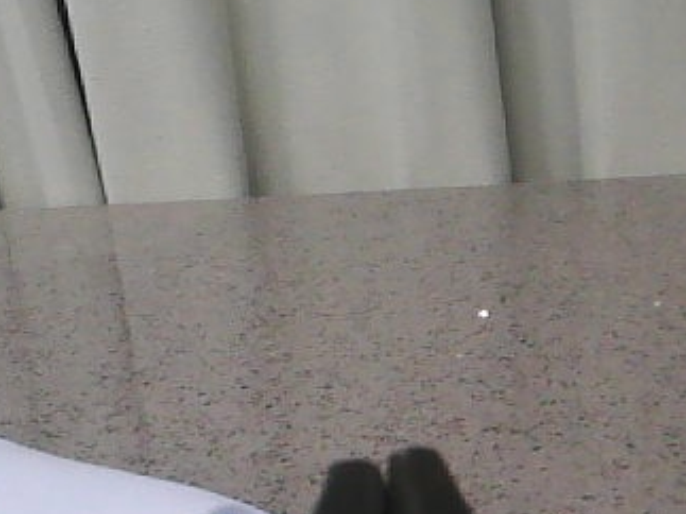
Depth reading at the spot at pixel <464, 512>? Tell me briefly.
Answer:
About 9.7 centimeters.
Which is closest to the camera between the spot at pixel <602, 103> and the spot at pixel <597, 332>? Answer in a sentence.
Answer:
The nearer one is the spot at pixel <597, 332>.
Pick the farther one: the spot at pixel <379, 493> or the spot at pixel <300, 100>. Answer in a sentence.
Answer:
The spot at pixel <300, 100> is more distant.
